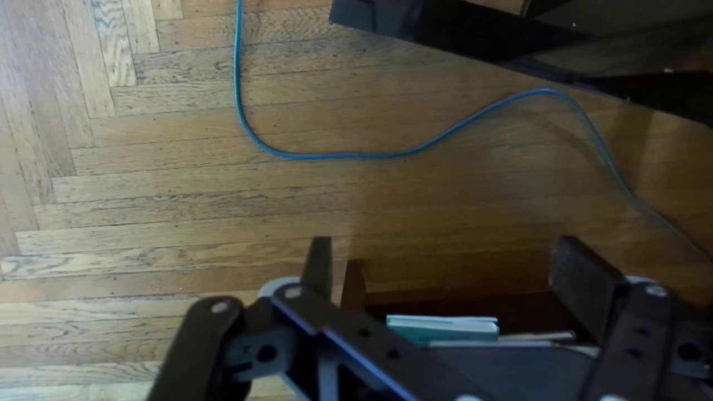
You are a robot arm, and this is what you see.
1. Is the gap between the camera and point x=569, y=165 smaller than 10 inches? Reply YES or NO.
NO.
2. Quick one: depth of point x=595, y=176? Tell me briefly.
The camera is 29.9 inches from point x=595, y=176.
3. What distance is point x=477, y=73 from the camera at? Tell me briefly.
It's 28.3 inches away.
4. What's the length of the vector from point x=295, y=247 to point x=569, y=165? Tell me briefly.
roughly 21.4 inches
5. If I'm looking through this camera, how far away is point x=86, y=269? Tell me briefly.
33.6 inches.
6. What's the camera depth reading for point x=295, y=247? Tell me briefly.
Around 32.3 inches.
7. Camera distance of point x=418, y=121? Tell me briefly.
Its depth is about 29.4 inches.
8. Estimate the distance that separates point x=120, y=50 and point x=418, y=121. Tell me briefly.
Best guess: 21.7 inches.
